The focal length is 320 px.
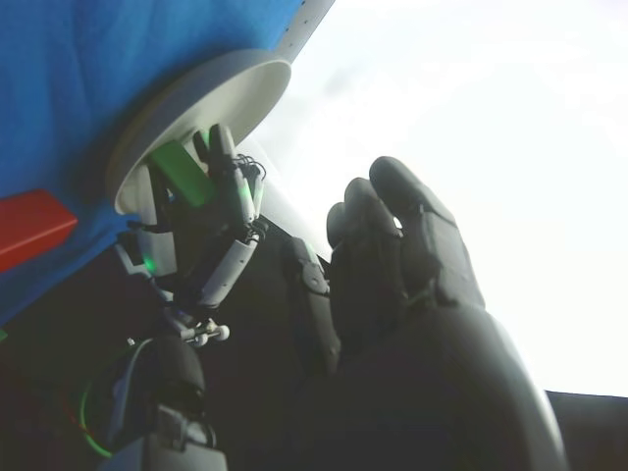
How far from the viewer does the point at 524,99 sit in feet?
1.149

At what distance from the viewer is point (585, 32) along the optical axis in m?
0.294

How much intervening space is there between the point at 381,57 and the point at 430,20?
2.50 inches

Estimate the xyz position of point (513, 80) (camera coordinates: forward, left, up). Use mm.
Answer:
(343, -190, 182)

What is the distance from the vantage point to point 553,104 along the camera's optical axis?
0.341 meters

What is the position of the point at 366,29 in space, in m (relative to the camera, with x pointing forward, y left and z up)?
(0.361, -0.034, 0.248)

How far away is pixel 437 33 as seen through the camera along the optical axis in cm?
34.2

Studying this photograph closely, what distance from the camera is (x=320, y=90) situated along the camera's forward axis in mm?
428

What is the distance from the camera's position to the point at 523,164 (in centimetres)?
39.3

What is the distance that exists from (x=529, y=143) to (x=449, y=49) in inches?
5.55

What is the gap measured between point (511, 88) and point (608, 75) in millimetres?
86

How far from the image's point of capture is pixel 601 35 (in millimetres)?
290

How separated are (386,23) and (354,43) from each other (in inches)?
1.63

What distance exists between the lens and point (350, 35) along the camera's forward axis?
1.215 feet

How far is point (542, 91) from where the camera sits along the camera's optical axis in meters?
0.339

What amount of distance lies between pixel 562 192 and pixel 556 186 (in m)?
0.011

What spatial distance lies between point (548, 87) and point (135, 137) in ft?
1.267

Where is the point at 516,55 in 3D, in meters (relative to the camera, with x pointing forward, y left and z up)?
(0.327, -0.185, 0.200)
